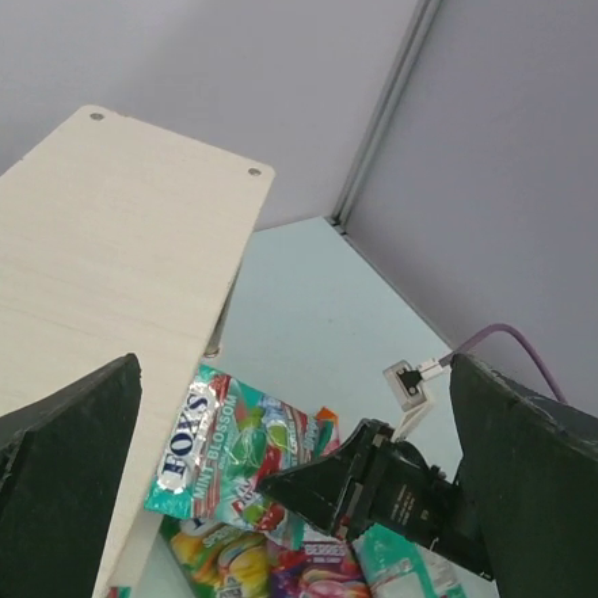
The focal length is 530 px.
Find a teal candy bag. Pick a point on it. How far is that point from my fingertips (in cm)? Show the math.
Where the fingertips would meet: at (293, 363), depth ≈ 14.9 cm
Teal candy bag: at (236, 435), depth ≈ 48.1 cm
Forward = object depth - fingertip depth = 48.1 - 14.9 = 33.2 cm
Right of the fingertips ≈ -5.6 cm
Down from the fingertips ≈ 10.5 cm
Distance = √(forward² + right² + down²) = √(33.2² + (-5.6)² + 10.5²) = 35.3 cm
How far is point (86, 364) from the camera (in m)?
0.316
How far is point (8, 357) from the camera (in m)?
0.306
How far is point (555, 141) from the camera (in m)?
0.776
